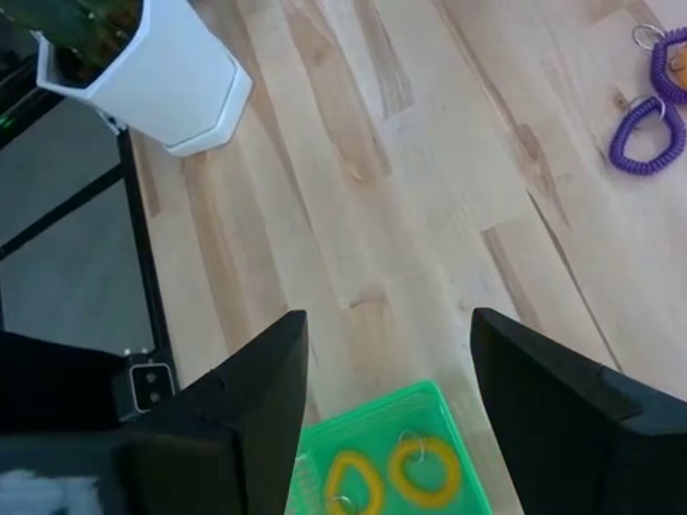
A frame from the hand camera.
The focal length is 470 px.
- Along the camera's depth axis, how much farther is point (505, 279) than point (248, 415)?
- 11 in
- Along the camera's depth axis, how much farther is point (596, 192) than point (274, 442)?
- 10 in
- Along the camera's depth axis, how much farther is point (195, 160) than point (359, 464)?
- 6 in
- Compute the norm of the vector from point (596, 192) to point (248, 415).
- 13 in
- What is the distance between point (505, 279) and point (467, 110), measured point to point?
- 6 in
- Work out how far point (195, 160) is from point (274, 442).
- 18 in
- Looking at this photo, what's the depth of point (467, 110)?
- 15 in
